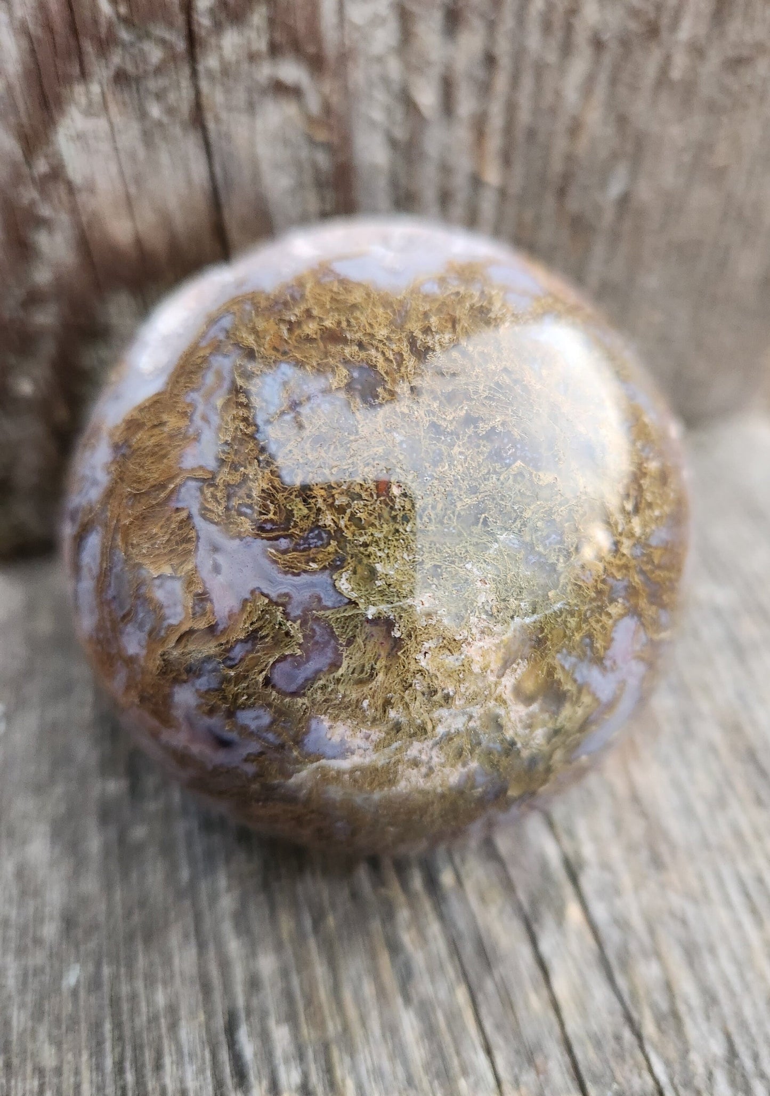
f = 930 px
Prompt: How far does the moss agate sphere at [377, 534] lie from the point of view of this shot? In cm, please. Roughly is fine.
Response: 8 centimeters

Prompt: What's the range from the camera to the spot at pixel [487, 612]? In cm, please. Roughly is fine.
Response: 8 centimeters

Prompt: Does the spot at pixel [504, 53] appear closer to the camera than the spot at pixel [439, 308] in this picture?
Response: No

